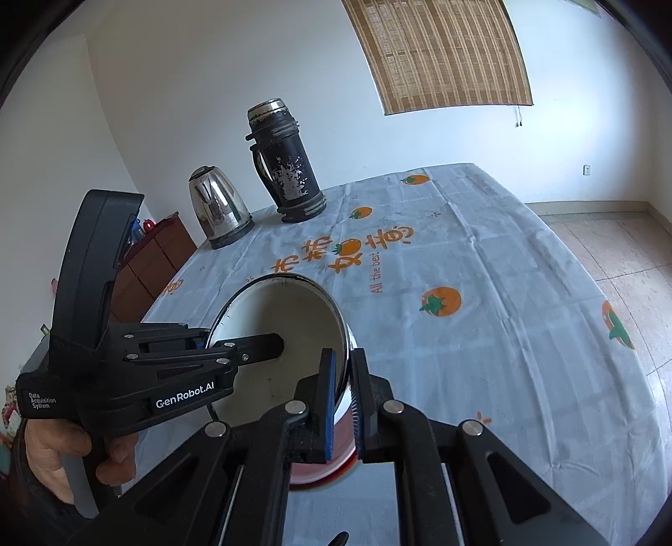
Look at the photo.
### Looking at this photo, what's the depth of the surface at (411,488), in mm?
Roughly 46mm

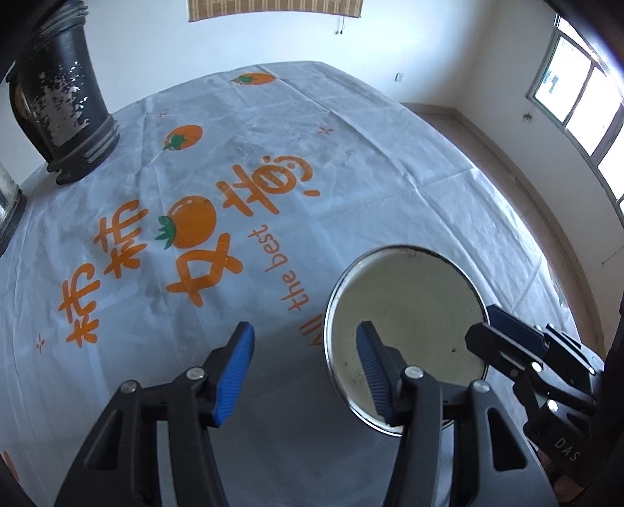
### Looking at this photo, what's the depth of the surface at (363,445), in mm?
Roughly 120mm

